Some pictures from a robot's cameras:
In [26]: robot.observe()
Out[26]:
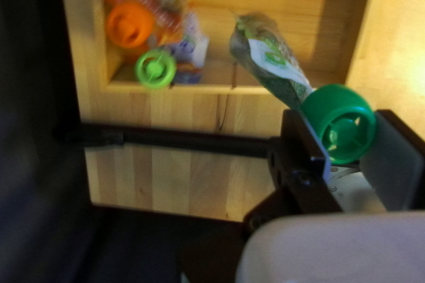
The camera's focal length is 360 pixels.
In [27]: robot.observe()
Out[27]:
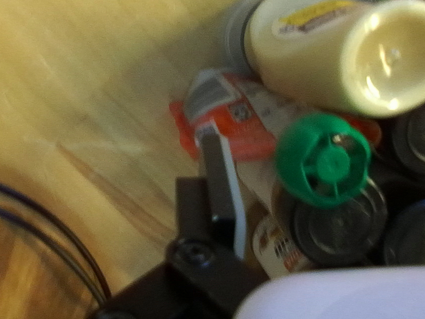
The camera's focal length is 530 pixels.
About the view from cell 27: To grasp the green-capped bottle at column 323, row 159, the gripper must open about 3 cm.
